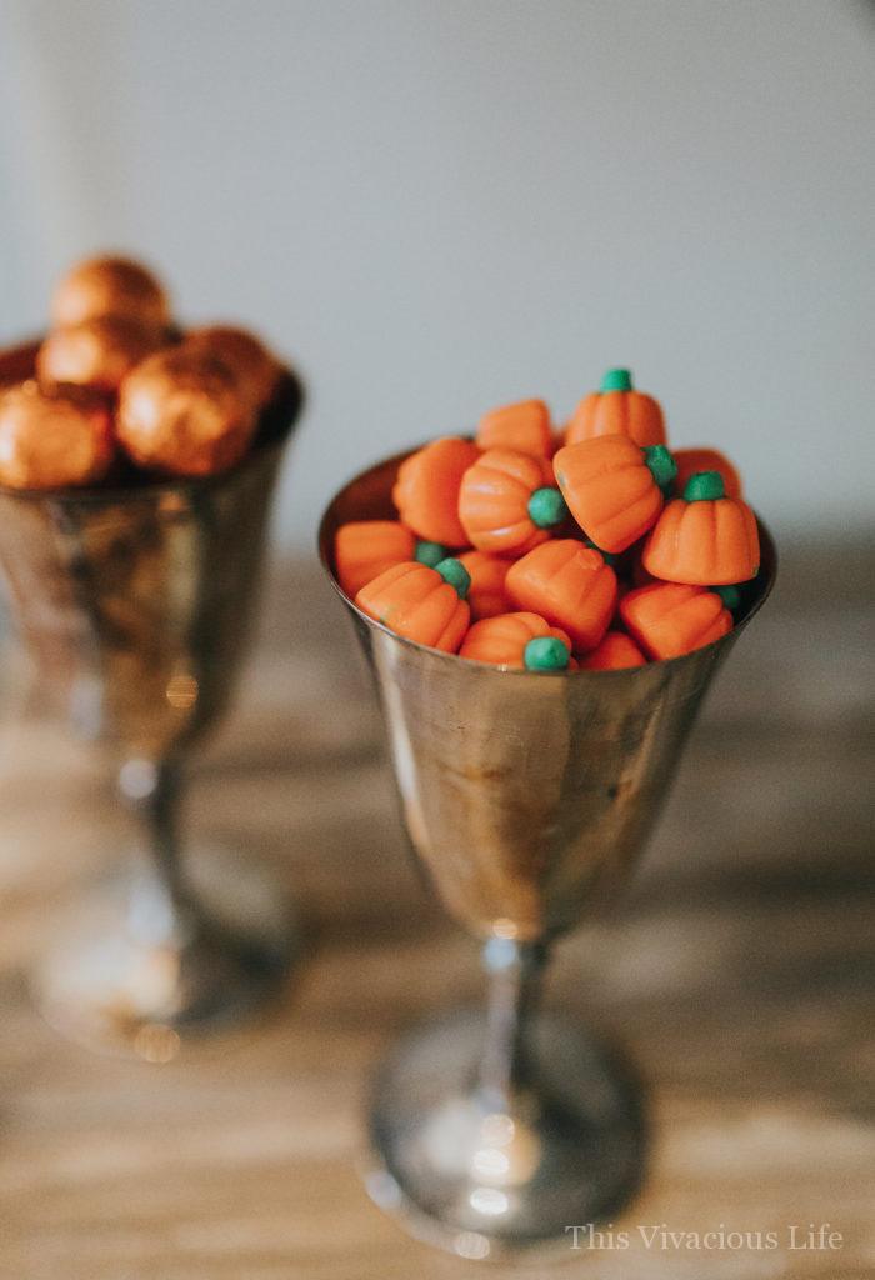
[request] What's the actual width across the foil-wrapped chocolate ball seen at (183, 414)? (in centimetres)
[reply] 2.8 centimetres
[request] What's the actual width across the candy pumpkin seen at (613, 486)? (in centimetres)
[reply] 2.0 centimetres
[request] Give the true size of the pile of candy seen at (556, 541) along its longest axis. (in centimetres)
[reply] 7.3 centimetres
